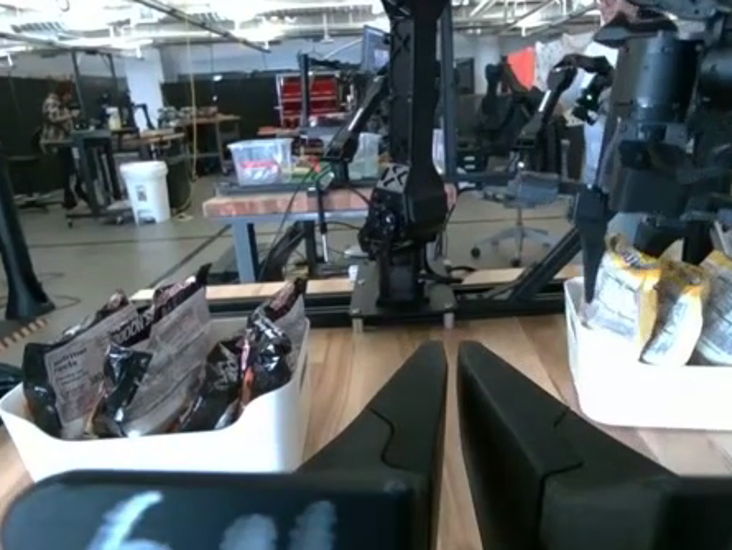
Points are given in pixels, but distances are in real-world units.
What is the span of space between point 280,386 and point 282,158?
1.588m

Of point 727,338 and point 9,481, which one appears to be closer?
point 727,338

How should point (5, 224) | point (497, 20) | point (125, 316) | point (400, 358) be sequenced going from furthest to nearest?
point (497, 20), point (5, 224), point (400, 358), point (125, 316)

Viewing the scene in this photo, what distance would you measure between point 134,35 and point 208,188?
1.438m

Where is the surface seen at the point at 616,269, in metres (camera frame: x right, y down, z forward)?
(0.192, -0.004, 0.394)

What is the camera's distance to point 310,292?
745 mm

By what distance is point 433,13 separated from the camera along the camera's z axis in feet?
1.772

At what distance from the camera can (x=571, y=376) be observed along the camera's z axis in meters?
0.490

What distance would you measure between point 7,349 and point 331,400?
3.020 meters

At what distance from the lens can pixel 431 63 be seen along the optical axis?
55.8 cm

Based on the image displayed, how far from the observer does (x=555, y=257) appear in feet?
2.059

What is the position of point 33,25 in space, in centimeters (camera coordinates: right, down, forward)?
(-279.7, -210.9, 468.7)

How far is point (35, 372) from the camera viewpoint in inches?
13.97

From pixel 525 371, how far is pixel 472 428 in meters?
0.449

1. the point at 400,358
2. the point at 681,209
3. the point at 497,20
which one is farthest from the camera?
the point at 497,20

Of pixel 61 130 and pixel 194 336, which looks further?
pixel 61 130

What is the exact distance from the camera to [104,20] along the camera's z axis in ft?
15.440

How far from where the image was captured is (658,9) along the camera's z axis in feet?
1.145

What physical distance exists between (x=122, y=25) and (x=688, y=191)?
17.650ft

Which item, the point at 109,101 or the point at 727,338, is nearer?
the point at 727,338

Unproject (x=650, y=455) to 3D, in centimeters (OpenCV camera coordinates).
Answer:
(20.8, 13.2, 37.2)

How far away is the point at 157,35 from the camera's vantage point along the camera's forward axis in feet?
15.582

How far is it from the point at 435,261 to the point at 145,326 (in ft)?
1.254
